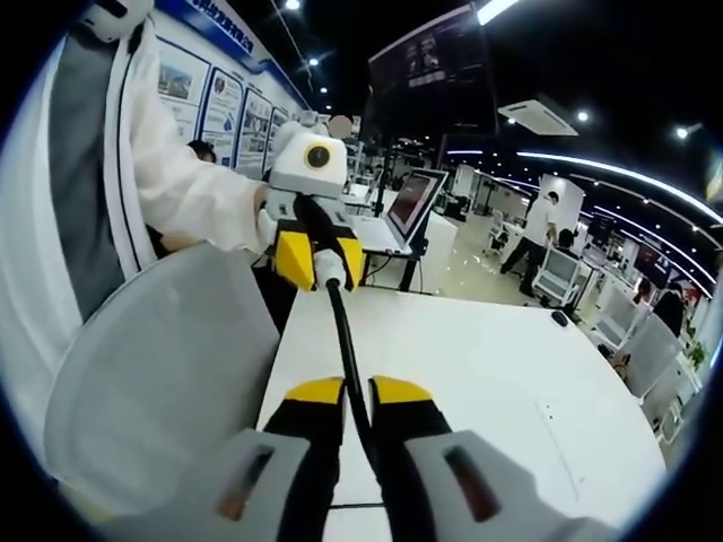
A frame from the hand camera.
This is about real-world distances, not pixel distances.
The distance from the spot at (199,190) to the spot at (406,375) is 48.0 centimetres.
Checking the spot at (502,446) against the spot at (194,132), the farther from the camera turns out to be the spot at (194,132).
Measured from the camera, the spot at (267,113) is 249.4 centimetres away.
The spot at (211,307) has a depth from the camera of 30.6 centimetres.
